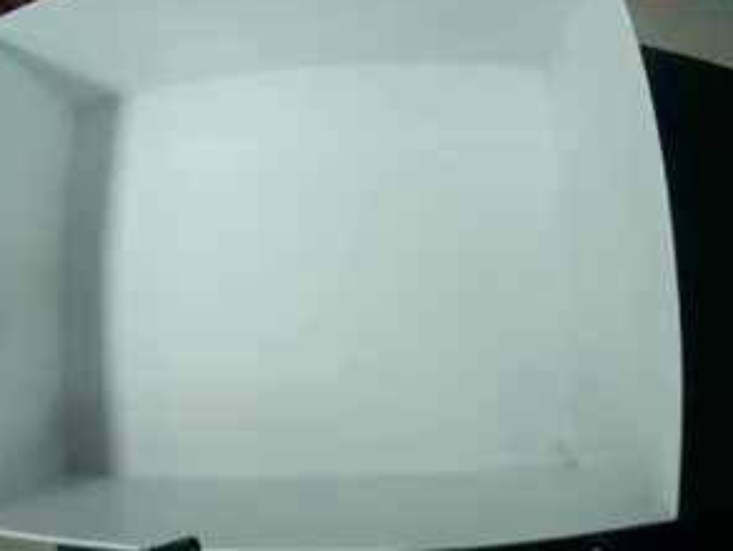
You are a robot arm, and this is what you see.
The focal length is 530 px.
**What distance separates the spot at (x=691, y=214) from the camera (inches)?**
13.7 in

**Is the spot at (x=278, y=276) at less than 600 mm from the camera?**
yes

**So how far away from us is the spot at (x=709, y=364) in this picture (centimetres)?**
33.1 cm

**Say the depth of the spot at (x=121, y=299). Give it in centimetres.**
35.0 cm

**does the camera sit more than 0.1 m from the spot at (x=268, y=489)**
yes

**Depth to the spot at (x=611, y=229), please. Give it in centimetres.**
26.6 cm

